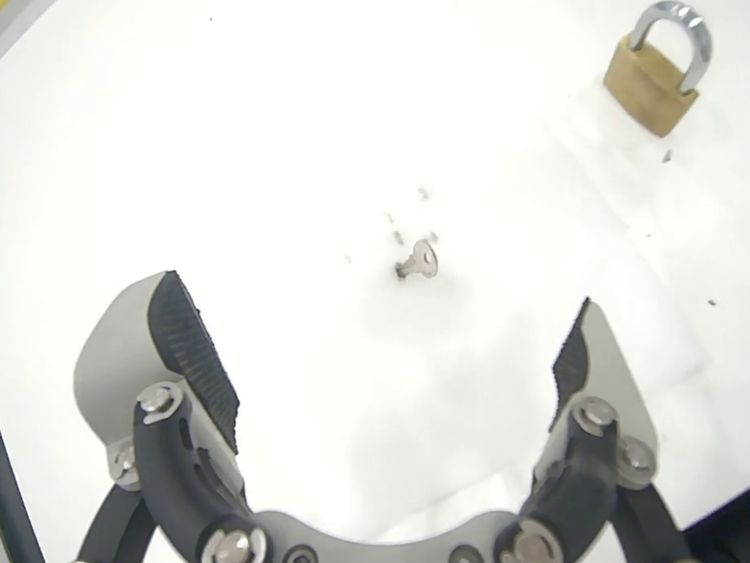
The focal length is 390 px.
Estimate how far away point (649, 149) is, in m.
0.198
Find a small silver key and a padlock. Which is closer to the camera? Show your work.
Small silver key: pixel (422, 262), depth ≈ 21.0 cm
Padlock: pixel (648, 85), depth ≈ 17.9 cm
Compare the depths: 17.9 < 21.0
Closer to the camera: padlock
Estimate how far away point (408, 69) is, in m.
0.237
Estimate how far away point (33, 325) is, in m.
0.283
